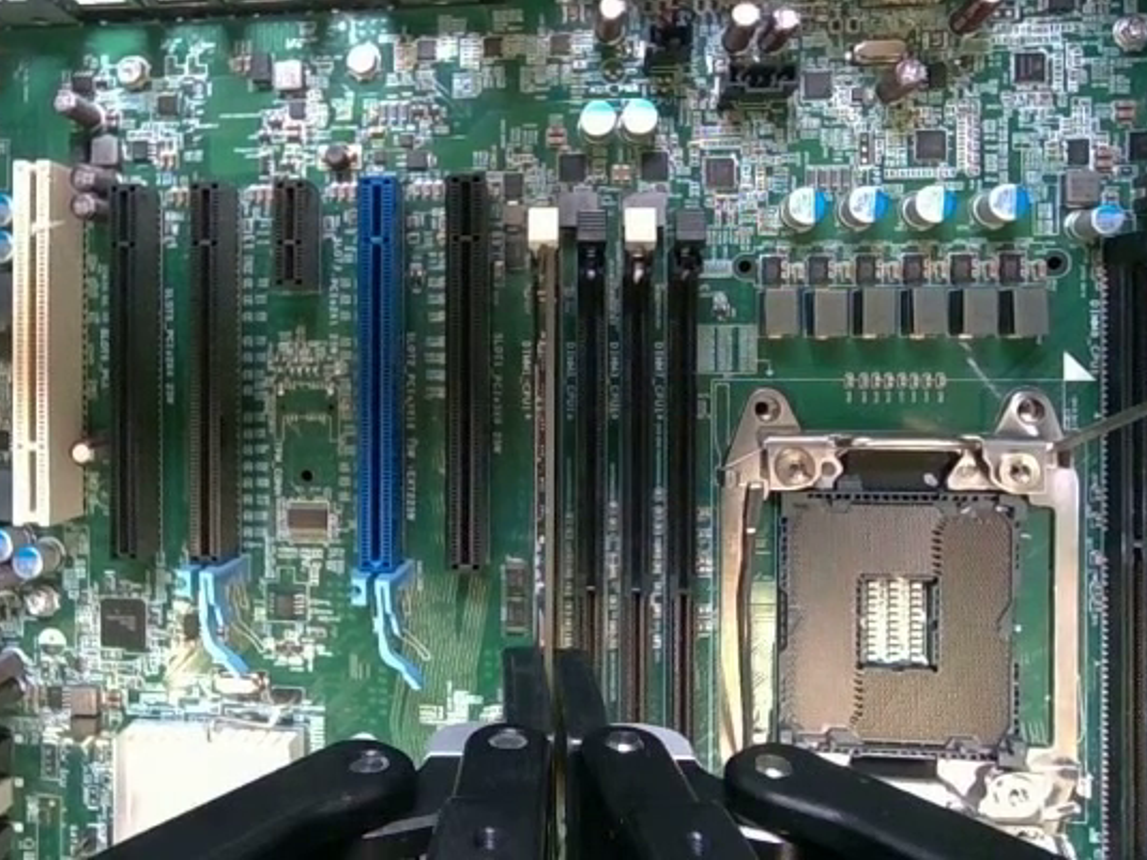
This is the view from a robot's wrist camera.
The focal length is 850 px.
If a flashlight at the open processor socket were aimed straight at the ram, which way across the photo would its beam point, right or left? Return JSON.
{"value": "left"}
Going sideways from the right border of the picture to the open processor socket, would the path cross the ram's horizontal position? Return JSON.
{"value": "no"}
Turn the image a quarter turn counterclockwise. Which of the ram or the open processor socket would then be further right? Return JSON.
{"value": "the open processor socket"}
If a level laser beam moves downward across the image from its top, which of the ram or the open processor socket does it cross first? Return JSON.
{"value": "the ram"}
